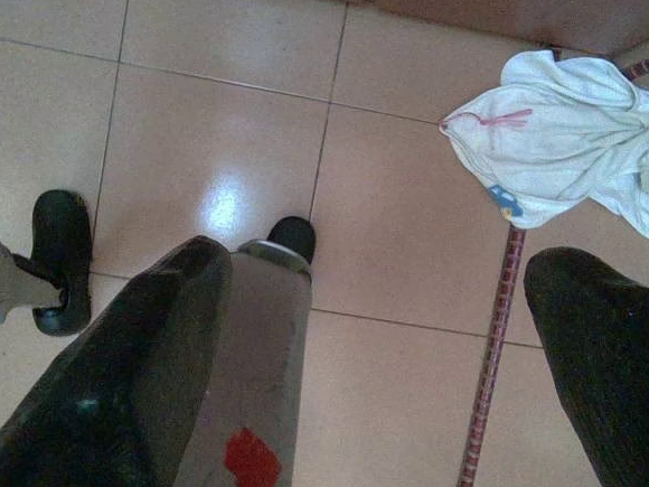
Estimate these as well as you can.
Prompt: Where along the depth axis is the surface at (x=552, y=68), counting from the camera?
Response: Roughly 597mm.

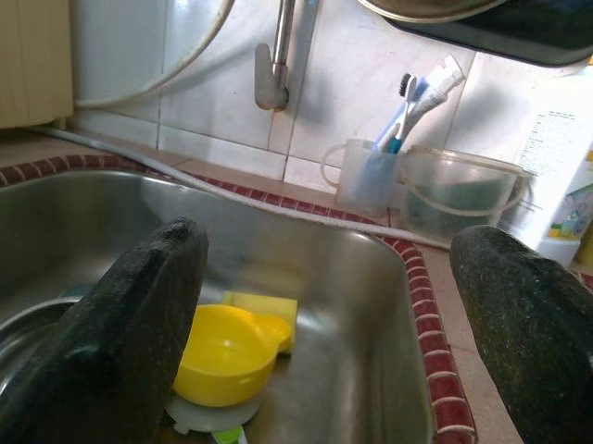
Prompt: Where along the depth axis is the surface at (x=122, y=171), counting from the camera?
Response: Roughly 455mm.

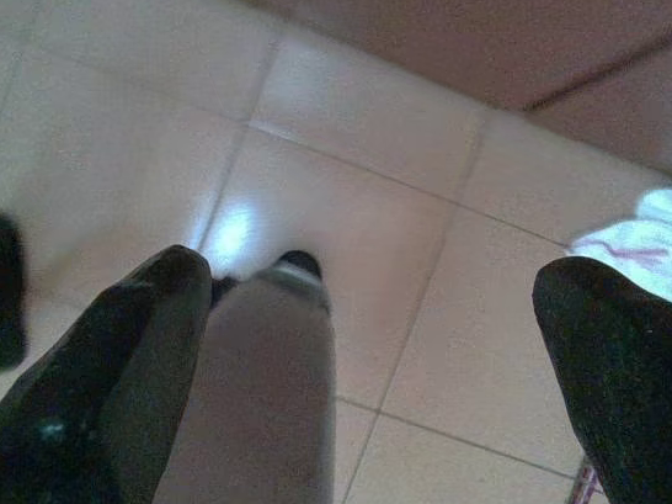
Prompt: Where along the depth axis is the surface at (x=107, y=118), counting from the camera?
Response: Roughly 611mm.

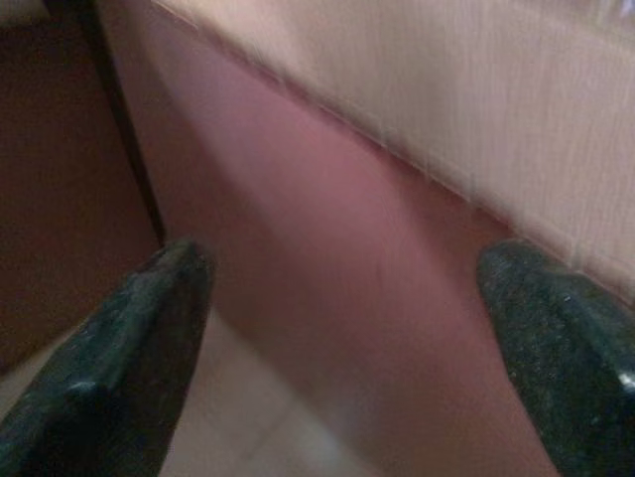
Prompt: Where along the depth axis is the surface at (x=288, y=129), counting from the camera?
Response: Roughly 304mm.

